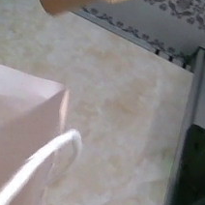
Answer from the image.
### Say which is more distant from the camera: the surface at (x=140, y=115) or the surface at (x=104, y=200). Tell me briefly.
The surface at (x=140, y=115) is the farther one.

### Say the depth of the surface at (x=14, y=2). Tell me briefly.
It's 68 cm away.

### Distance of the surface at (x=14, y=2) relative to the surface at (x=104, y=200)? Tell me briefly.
Somewhere around 39 cm.

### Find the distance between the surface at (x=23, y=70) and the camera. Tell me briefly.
Approximately 59 cm.

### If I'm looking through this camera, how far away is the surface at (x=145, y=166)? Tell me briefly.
Roughly 56 cm.

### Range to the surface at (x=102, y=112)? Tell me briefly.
It's 59 cm away.

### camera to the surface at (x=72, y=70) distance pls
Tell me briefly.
Maybe 63 cm.

